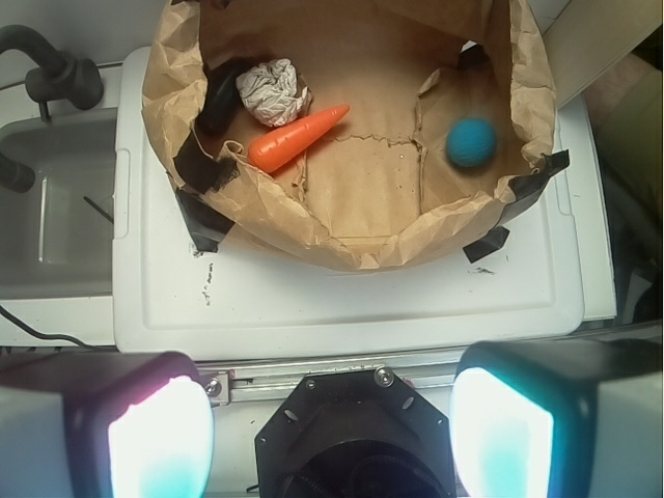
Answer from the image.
The white plastic lid at column 342, row 302 is how far from the camera in mm?
about 294mm
Pixel column 329, row 353 and the orange toy carrot at column 300, row 137: distance in mm?
about 184mm
Judging from the image, how far is the blue ball at column 472, row 141 from the white plastic lid at column 342, row 302 in mm?
about 170mm
Looking at this photo, what's the depth of the orange toy carrot at column 300, row 137 in mm?
about 288mm
Along the viewing direction, how far away is the blue ball at column 472, row 141 in mm?
about 272mm
What's the range from the camera to the grey basin at column 62, row 208 in mm?
about 321mm
I need the actual distance from pixel column 396, row 279 to the crumpled white paper wad at column 274, row 90, not the on-screen one. Use mm.
about 189mm
